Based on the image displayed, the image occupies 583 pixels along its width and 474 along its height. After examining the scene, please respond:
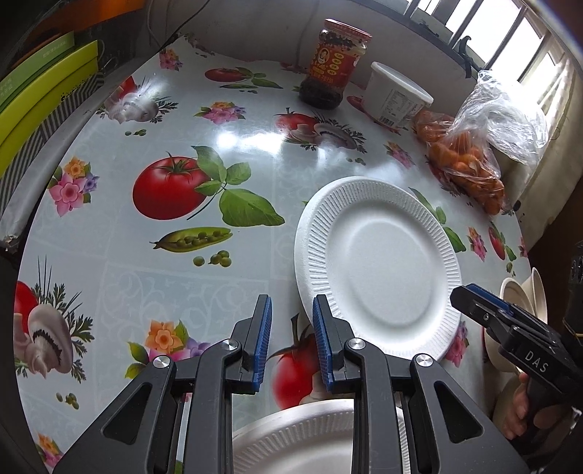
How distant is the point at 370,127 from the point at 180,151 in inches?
10.49

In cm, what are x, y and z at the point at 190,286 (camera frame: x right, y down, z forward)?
(-6.4, 2.6, 13.2)

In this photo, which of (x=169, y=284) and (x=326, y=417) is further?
(x=169, y=284)

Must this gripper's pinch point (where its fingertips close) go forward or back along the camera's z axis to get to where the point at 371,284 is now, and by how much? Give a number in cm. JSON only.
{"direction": "forward", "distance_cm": 3.3}

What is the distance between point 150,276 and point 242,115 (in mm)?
199

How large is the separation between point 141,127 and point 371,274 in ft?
0.894

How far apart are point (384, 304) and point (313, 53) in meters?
0.489

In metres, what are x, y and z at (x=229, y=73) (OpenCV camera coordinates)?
(-0.098, -0.280, 0.278)

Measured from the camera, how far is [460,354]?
0.521 ft

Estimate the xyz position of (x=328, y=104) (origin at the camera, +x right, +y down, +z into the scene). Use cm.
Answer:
(5.5, -20.0, 27.1)

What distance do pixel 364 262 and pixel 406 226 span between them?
69 millimetres

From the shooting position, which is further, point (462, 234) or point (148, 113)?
point (462, 234)

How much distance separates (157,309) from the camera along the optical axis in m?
0.119

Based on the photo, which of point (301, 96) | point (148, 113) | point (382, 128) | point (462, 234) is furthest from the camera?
point (382, 128)

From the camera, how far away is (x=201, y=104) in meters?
0.219

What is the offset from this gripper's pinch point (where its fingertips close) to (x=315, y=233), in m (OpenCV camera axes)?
(0.018, -0.043, 0.030)

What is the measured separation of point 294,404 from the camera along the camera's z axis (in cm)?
11.5

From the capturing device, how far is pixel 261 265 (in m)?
0.151

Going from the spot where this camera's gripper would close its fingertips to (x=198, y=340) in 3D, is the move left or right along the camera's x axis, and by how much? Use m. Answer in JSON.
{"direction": "left", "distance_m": 0.055}

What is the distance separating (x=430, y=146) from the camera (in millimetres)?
296

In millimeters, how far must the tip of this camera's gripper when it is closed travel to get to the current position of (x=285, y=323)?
18

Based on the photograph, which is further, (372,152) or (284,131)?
(372,152)

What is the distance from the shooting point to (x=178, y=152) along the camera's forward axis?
0.177 metres

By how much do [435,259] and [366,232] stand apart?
8.1cm

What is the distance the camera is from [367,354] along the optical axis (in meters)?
0.071

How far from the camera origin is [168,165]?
167mm

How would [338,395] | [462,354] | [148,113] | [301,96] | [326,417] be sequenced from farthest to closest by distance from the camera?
[301,96] > [148,113] > [462,354] > [338,395] > [326,417]
